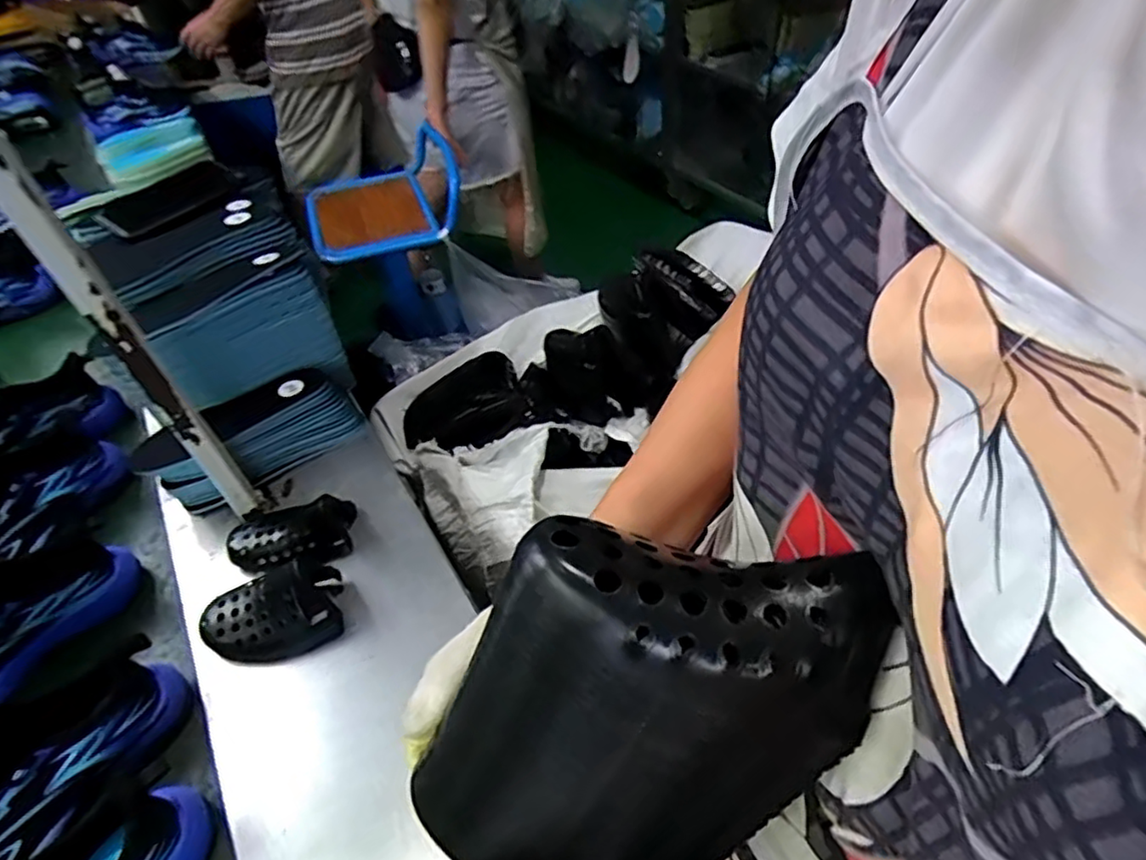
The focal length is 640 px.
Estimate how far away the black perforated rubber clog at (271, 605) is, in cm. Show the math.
Edge pixels: (201, 639), (343, 582)
True span ≈ 13.8 cm
Apparent span = √((343 - 201)² + (639 - 582)²) = 153 px
Distance from the camera = focal length × true span / apparent span = 640 × 13.8 / 153 = 57.7 cm
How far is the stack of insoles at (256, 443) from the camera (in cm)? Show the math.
Edge pixels: (161, 487), (347, 391)
True span ≈ 23.4 cm
Apparent span = √((347 - 161)² + (487 - 391)²) = 209 px
Distance from the camera = focal length × true span / apparent span = 640 × 23.4 / 209 = 71.7 cm
